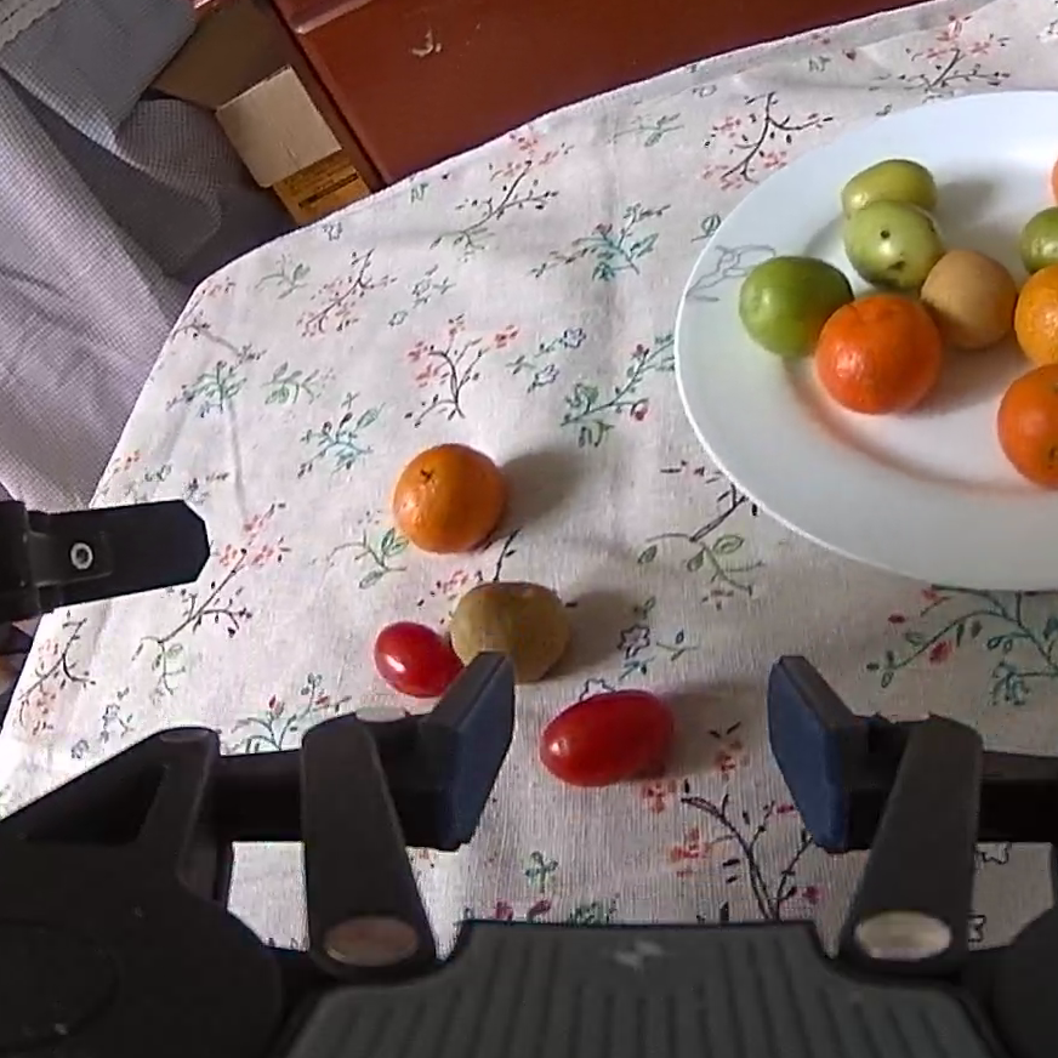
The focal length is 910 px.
Suppose the orange at pixel (880, 351) gets carried past the red tomato at pixel (603, 739) to its far side. Would it go left or right across the image? -> left
Using only one horizontal arrow key, which one, right or left, walks a crosshair from the red tomato at pixel (603, 739) onto the orange at pixel (880, 351)? -> right
